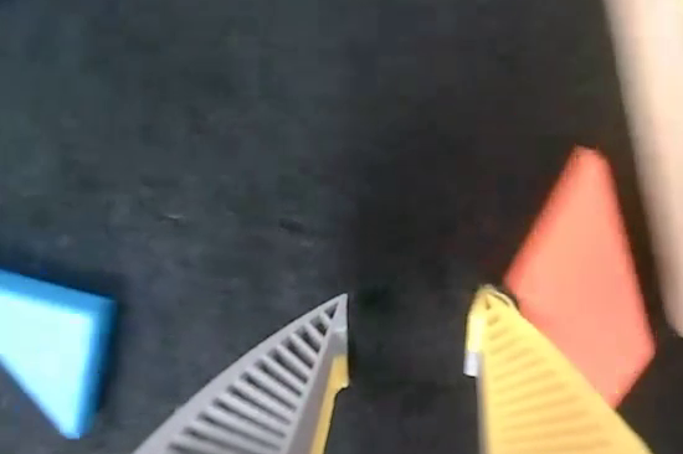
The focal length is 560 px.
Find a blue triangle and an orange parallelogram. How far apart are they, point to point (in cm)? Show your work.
Blue triangle: pixel (56, 341), depth ≈ 12.1 cm
Orange parallelogram: pixel (579, 272), depth ≈ 12.4 cm
Offset in the image plane ≈ 11.4 cm
Depth offset = 12.4 - 12.1 = 0.3 cm
Total distance = √(offset in the image plane² + depth offset²) = √(11.4² + 0.3²) = 11.4 cm
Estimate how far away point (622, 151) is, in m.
0.116
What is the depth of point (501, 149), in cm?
11.6
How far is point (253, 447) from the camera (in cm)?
8.4
